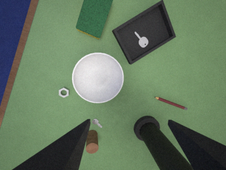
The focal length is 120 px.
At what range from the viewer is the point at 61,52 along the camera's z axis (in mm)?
316

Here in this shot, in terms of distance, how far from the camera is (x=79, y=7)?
0.974 feet

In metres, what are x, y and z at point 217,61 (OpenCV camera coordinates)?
(0.356, -0.081, 0.405)

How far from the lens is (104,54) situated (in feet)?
0.980

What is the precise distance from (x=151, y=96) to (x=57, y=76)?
29.4cm

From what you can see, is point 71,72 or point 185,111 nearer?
point 71,72

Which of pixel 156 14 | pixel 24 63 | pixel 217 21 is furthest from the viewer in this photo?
pixel 217 21

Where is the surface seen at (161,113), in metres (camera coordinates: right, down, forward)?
(0.171, 0.100, 0.421)

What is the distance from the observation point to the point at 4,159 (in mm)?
365

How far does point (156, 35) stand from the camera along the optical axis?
13.58 inches

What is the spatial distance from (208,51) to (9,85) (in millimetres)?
1168

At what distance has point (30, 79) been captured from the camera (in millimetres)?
320

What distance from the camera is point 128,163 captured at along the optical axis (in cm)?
45.4

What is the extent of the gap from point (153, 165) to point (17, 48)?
1.049 m

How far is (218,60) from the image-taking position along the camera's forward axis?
0.405m

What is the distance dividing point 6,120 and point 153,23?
497 millimetres

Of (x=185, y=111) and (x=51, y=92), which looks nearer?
(x=51, y=92)
